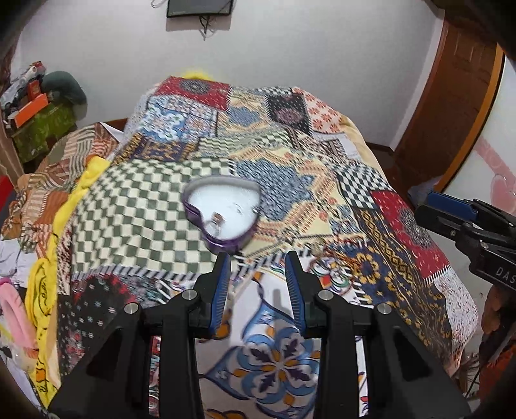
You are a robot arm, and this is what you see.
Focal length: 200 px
How wide should I open the fingers to get around the purple heart-shaped tin? -> 8.8cm.
Give the depth of the patchwork bedspread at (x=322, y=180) relative to the camera. -> 28.8cm.
Who's closer to the camera, the purple heart-shaped tin or the patchwork quilt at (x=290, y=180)? -> The purple heart-shaped tin.
Could you tell me how far apart the purple heart-shaped tin at (x=223, y=211) and the patchwork quilt really are? -> 13.7cm.
